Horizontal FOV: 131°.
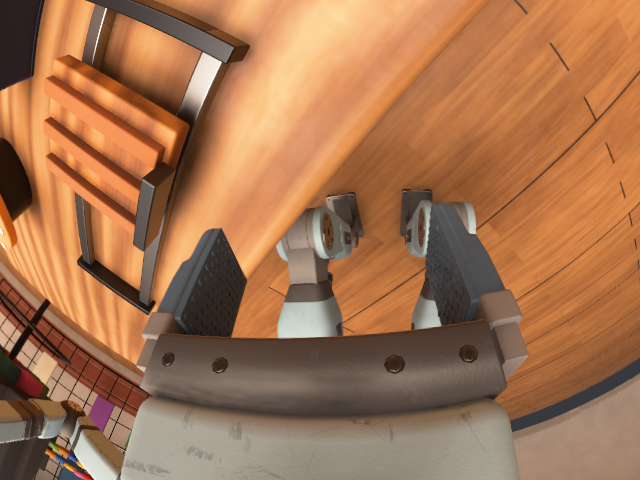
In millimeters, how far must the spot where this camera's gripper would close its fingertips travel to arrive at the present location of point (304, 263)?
516

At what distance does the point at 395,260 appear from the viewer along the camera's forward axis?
130.8cm

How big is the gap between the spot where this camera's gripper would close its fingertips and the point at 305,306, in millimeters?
505

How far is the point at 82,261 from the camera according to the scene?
0.41 metres

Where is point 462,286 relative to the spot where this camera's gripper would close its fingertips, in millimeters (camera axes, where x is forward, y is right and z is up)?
(-51, 42, -11)

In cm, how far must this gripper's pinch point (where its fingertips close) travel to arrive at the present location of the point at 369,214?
106.3

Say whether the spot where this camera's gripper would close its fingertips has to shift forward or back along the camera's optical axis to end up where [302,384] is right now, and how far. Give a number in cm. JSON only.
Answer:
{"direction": "back", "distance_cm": 7.4}

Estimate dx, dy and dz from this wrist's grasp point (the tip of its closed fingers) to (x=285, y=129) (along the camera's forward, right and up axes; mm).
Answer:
(94, -33, 98)

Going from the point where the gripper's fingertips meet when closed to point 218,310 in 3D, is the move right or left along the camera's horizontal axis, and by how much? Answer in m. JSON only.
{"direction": "left", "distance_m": 0.048}

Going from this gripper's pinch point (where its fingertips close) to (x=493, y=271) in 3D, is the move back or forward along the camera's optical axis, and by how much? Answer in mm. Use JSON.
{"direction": "back", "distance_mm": 53}

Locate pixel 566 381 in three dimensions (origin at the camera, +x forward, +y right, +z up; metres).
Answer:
(2.054, 2.888, -1.658)

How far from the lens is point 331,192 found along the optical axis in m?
1.13

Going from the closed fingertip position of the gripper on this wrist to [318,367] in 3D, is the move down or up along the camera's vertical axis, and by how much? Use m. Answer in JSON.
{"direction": "down", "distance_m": 0.026}

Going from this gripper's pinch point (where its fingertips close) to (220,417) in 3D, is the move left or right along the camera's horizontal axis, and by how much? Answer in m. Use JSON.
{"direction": "left", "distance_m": 0.027}

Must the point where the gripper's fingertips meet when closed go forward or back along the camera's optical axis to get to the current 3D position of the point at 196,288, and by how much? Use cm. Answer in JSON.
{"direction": "back", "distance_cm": 3.1}

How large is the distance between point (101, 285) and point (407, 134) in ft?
3.40

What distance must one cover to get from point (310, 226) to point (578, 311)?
2.04 metres

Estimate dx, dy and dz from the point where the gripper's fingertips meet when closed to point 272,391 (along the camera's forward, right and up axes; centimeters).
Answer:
(-7.4, -1.5, -3.1)

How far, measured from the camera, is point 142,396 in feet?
14.46

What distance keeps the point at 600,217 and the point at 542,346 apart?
127.0cm
